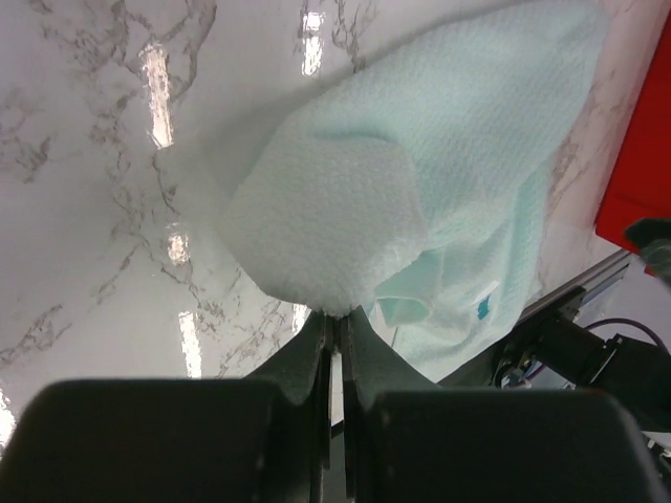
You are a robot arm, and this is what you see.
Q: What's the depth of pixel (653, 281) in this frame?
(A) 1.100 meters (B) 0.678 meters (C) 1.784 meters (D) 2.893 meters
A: B
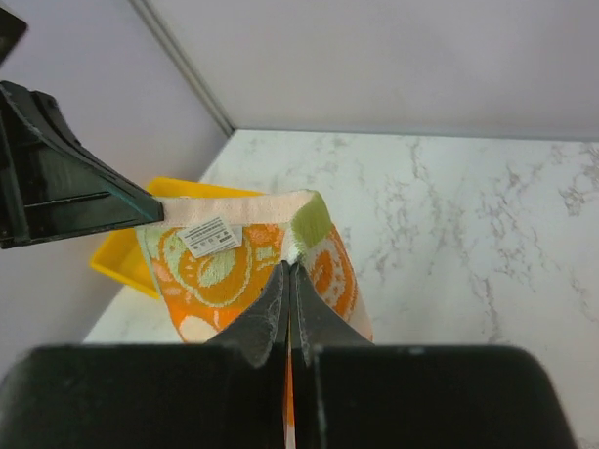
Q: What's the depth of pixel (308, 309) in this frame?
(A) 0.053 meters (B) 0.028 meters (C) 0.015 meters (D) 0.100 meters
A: D
